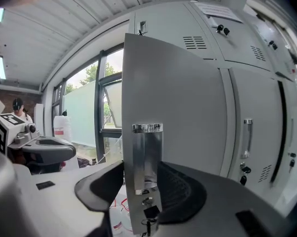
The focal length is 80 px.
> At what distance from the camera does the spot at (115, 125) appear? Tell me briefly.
Depth: 1.32 metres.
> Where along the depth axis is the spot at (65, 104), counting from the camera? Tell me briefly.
It's 1.66 metres away.
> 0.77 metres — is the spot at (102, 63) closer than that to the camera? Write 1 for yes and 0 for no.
0
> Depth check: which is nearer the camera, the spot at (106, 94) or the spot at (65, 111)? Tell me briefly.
The spot at (106, 94), it seems.
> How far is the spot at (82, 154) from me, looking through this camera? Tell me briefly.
Roughly 1.47 metres.
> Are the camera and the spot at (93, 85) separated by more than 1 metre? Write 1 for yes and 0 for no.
1
